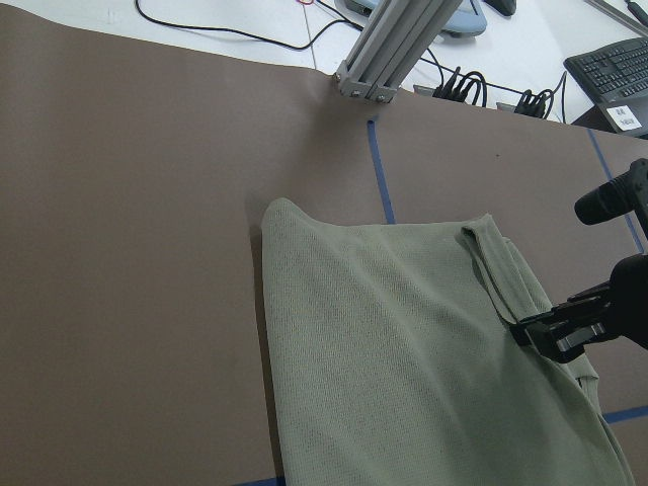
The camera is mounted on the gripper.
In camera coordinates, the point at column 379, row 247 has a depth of 0.457 meters.
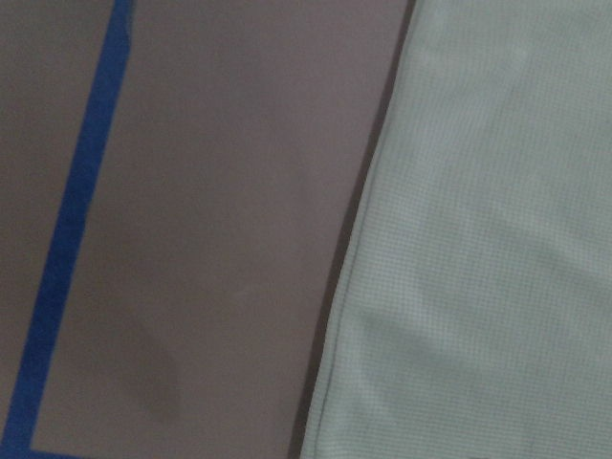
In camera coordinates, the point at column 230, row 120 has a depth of 0.171 meters.
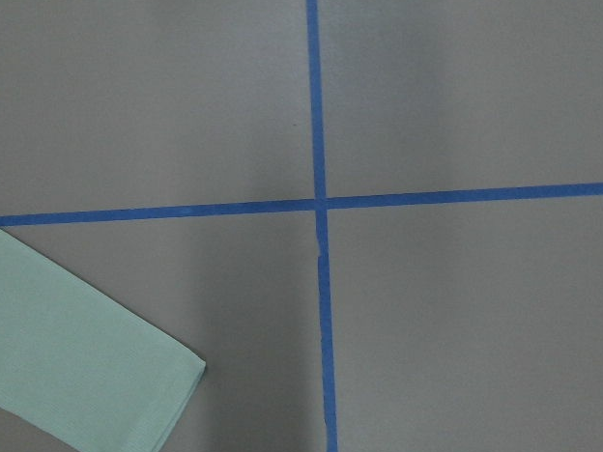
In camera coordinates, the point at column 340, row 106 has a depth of 0.393 meters.
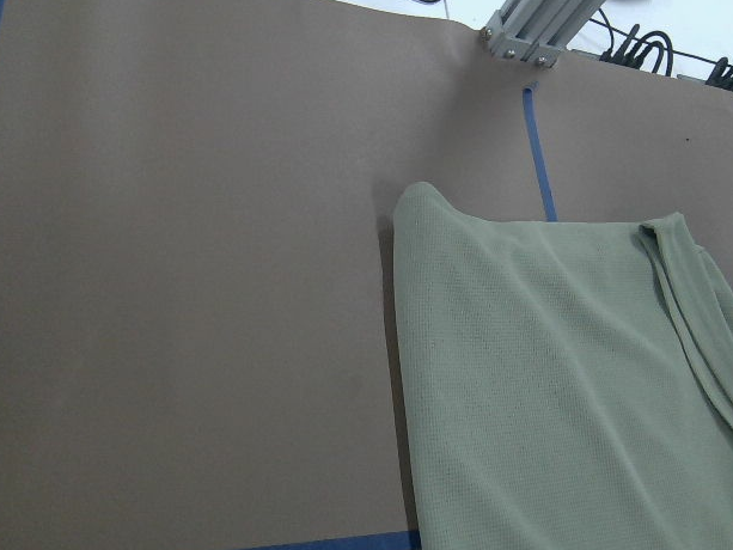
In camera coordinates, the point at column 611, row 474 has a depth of 0.366 meters.
